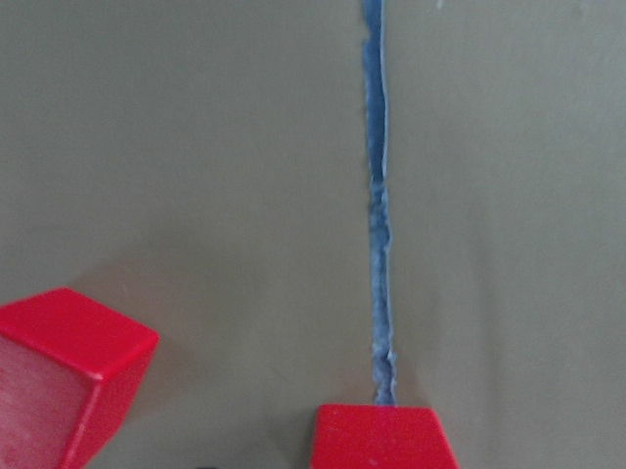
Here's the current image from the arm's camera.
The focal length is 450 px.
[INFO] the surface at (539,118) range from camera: 0.180 m
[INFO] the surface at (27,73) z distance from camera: 0.190 m
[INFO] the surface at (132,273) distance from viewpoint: 0.194 m
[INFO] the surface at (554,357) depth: 0.187 m
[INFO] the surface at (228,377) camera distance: 0.195 m
